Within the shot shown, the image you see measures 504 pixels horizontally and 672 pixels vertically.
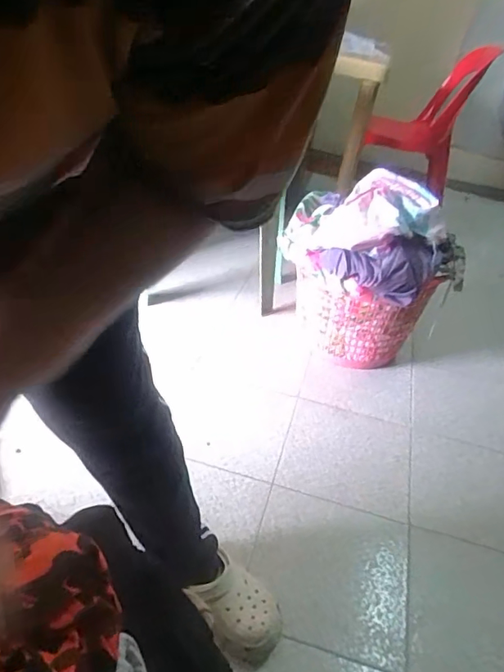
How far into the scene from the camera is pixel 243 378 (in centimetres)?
152.7

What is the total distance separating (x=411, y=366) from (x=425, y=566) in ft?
2.06

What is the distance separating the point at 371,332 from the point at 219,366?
1.649 ft

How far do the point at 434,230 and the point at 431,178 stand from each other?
0.96 meters

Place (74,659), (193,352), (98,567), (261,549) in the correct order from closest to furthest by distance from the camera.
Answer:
(74,659)
(98,567)
(261,549)
(193,352)

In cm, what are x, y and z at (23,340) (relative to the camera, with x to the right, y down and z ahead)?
(-12.8, 0.2, 28.4)

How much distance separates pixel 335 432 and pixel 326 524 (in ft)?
0.86

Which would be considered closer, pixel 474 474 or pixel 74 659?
pixel 74 659

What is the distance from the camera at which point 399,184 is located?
1.21 m

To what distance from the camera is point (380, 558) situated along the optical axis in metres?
0.98

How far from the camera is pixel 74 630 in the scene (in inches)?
14.69

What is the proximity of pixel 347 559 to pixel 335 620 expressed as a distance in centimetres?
12.6

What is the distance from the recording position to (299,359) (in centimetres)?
145.4

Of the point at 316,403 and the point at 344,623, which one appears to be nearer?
the point at 344,623

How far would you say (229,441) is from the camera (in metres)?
1.24

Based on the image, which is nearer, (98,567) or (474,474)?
(98,567)

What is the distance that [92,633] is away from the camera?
0.39m

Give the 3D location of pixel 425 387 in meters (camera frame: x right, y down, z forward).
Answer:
(0.492, 0.146, 1.431)

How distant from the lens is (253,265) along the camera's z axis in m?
1.66

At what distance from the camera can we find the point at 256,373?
151.8 cm

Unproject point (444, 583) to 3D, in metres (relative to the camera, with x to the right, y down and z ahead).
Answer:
(0.368, 0.471, 0.965)

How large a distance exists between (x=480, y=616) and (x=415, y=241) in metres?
0.77

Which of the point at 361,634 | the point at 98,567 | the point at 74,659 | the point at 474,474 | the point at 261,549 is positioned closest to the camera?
the point at 74,659
